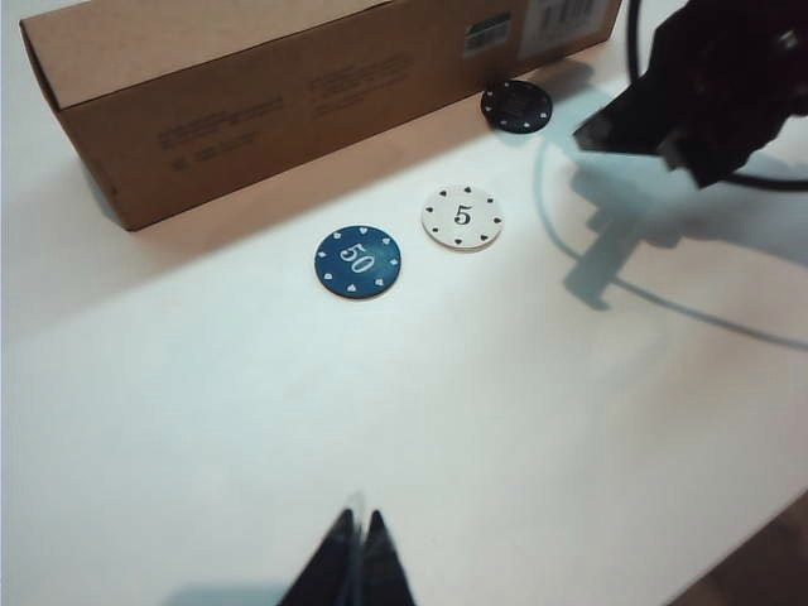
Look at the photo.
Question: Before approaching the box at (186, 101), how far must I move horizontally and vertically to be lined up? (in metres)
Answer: 0.082 metres to the left, 0.039 metres up

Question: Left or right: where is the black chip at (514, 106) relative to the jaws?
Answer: right

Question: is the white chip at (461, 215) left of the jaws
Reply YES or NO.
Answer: NO

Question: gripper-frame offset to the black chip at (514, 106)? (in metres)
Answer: 0.060 metres to the right, 0.023 metres up, 0.258 metres forward

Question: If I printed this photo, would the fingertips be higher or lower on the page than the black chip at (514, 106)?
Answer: lower

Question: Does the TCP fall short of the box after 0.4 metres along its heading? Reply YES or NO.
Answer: NO

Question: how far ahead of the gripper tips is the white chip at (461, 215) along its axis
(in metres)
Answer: 0.191 metres

